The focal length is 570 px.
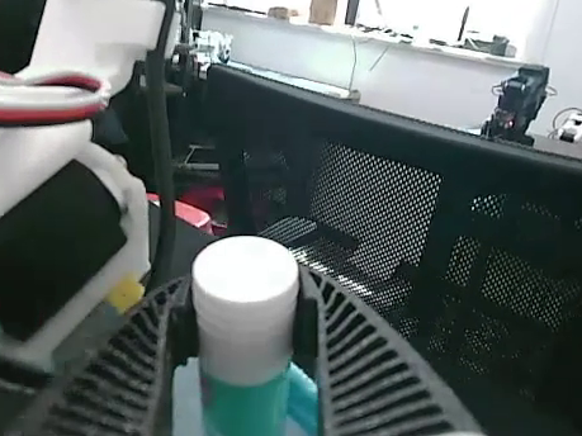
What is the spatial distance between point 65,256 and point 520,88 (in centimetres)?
116.0

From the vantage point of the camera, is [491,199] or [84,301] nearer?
[84,301]

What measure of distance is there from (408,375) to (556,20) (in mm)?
2079

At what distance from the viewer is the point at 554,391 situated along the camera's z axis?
1.595 feet

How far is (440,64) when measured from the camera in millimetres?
2203

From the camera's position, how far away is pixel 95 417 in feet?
0.278

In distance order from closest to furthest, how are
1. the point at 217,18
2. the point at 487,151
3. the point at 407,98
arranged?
the point at 487,151 → the point at 407,98 → the point at 217,18

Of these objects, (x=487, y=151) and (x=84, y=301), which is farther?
(x=487, y=151)

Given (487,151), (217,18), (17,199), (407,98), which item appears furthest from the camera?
(217,18)

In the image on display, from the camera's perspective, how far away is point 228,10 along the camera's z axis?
9.996ft

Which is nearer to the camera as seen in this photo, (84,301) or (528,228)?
(84,301)

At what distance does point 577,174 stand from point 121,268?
0.365m

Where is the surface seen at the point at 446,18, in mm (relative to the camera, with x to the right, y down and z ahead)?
(598, -766, 2185)

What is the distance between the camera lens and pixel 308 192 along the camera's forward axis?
532mm

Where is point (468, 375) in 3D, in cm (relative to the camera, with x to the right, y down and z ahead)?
(13.7, 12.2, 45.7)

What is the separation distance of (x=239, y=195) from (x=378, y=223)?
0.491ft

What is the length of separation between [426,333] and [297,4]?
2.486 metres

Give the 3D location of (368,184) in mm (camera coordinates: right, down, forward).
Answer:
(67, -29, 495)

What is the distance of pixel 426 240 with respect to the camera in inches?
19.36

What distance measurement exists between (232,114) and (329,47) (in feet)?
7.122

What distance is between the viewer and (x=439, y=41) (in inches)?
87.85

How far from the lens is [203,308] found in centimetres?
11.6

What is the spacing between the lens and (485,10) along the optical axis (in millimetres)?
2082
